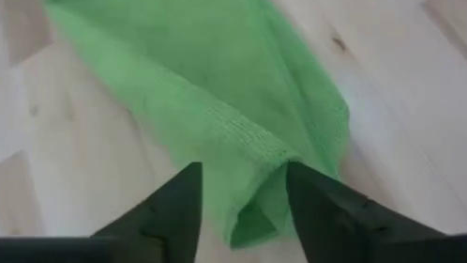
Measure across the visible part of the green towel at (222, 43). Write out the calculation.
Real size ≈ 11.9 cm
Opposite edges: (132, 112), (272, 6)
Apparent size = sqrt((272 - 132)^2 + (112 - 6)^2) = 176 px
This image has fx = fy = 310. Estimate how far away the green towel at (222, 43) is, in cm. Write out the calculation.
Depth = focal length * real size / apparent size = 310 * 11.9 / 176 = 21.0 cm
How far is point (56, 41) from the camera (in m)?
0.252
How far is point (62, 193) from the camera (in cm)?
21.9
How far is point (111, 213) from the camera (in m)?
0.206
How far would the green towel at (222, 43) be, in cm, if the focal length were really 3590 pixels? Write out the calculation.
Depth = focal length * real size / apparent size = 3590 * 11.9 / 176 = 242.7 cm
